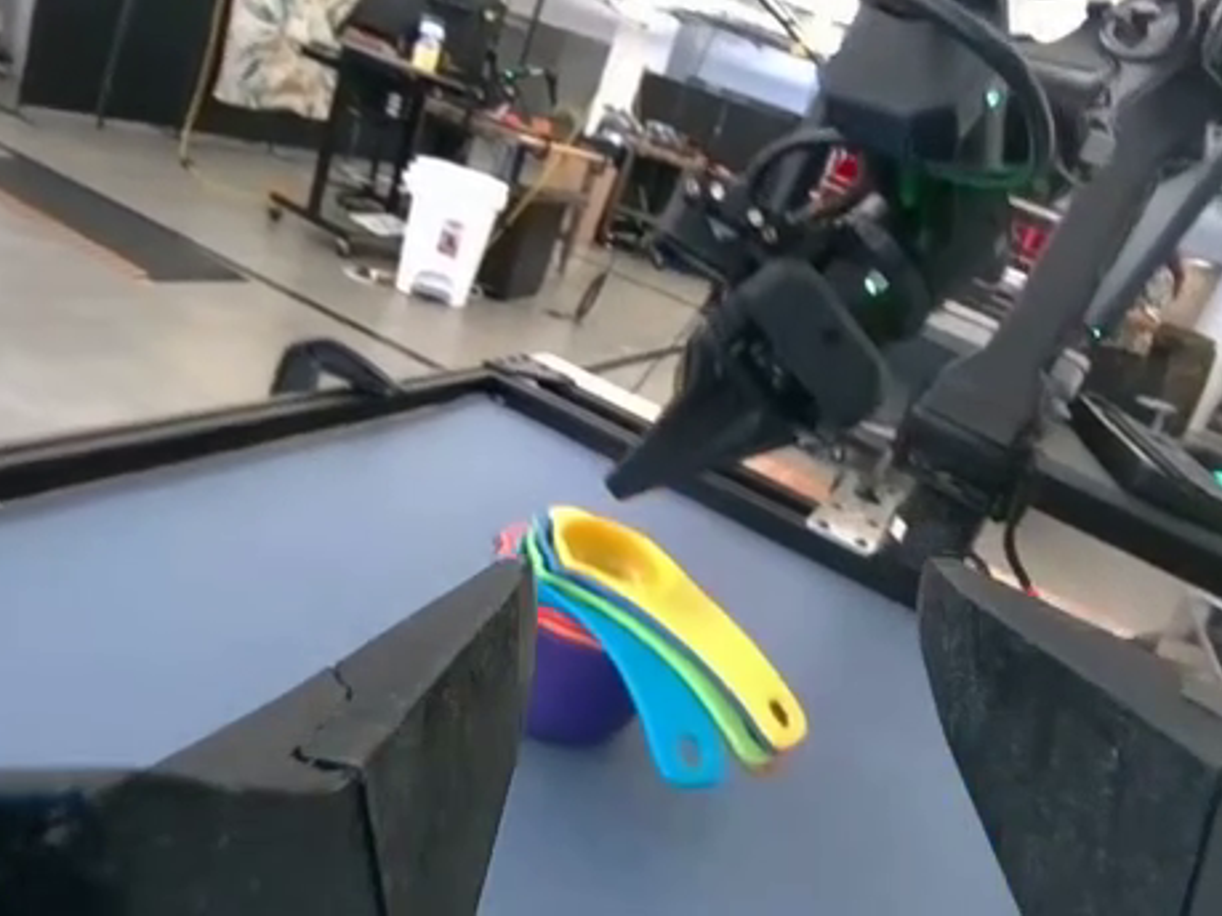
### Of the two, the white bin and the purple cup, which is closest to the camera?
The purple cup.

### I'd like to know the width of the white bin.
Roughly 0.4 metres.

